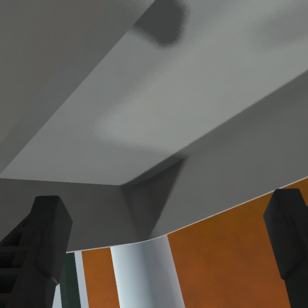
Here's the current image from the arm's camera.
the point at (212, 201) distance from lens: 22.1 cm
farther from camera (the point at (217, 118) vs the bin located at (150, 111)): the point at (217, 118)
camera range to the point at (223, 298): 55.2 cm
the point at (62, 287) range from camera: 212.7 cm
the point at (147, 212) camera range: 26.6 cm
